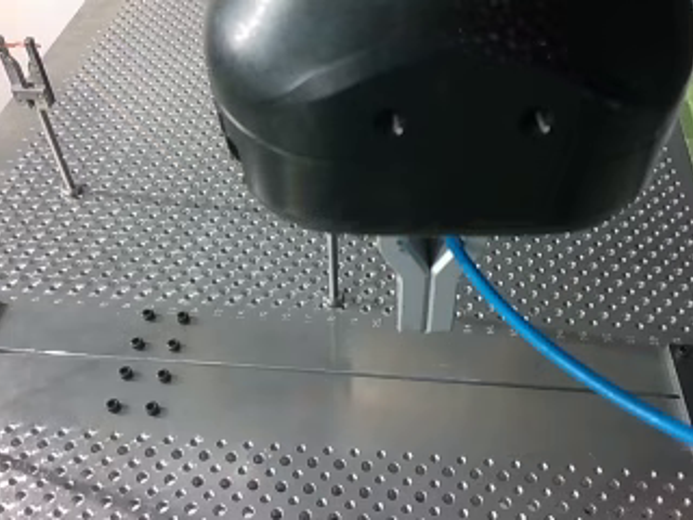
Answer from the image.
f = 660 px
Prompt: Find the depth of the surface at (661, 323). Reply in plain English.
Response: Relative to the camera, the surface at (661, 323) sits at a depth of 56.8 cm.

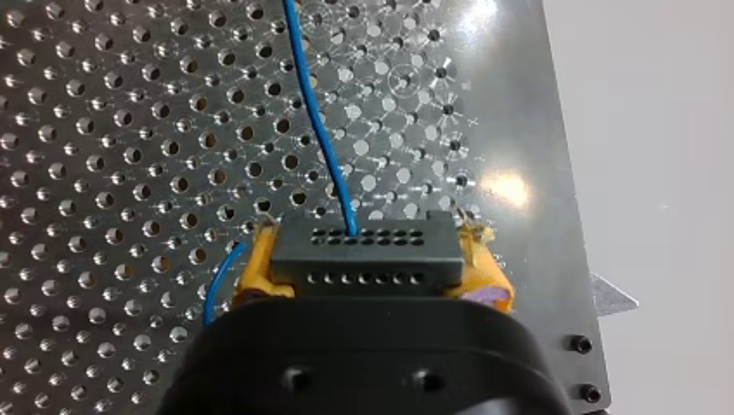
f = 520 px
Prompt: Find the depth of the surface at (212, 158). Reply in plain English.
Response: Relative to the camera, the surface at (212, 158) sits at a depth of 29.7 cm.

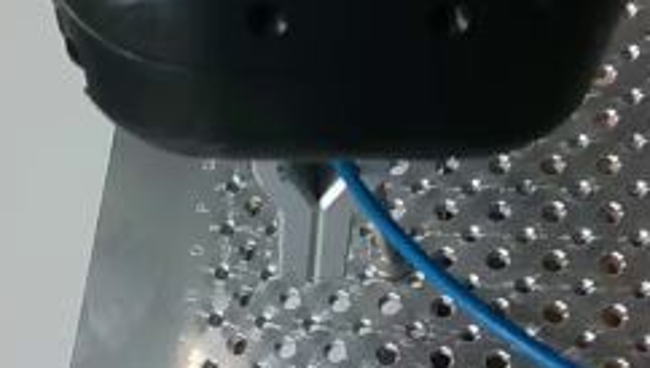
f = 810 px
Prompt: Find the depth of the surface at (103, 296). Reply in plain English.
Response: Relative to the camera, the surface at (103, 296) sits at a depth of 34.4 cm.

